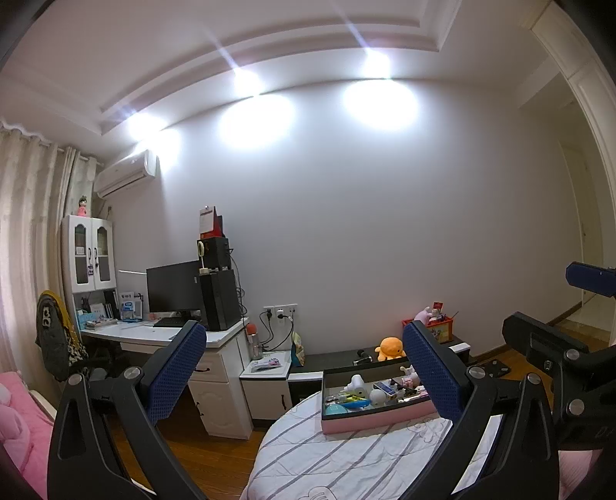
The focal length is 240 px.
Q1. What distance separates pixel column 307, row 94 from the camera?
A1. I'd say 65.2 inches.

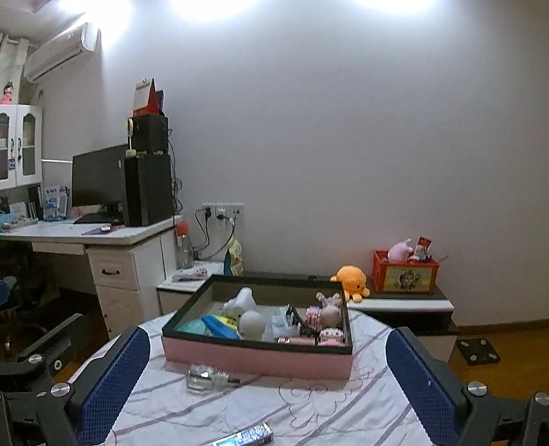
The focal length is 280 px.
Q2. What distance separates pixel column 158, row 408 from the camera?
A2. I'd say 10.7 inches.

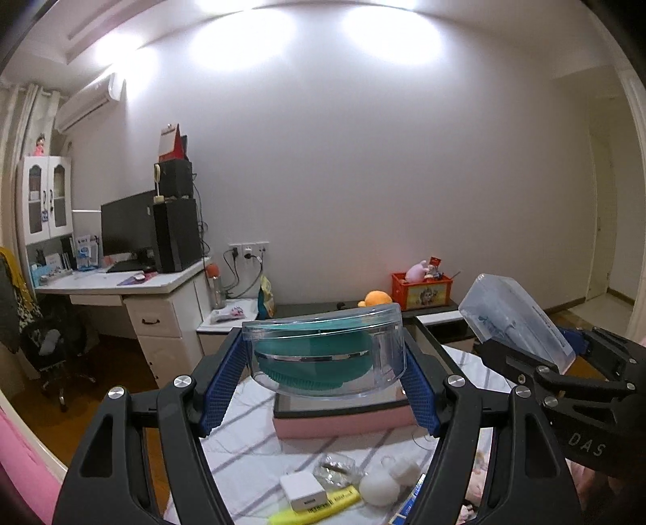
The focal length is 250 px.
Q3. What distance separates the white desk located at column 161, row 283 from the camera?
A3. I'd say 36.6 inches.

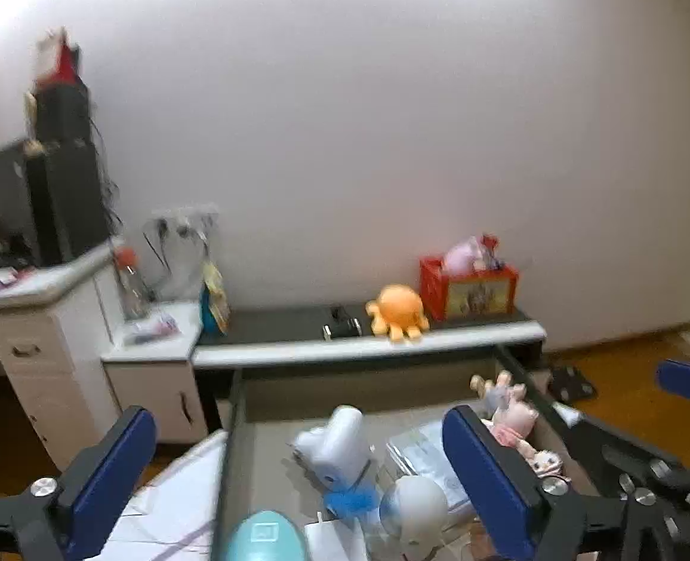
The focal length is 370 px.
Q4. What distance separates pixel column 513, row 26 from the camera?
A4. I'd say 43.9 inches.

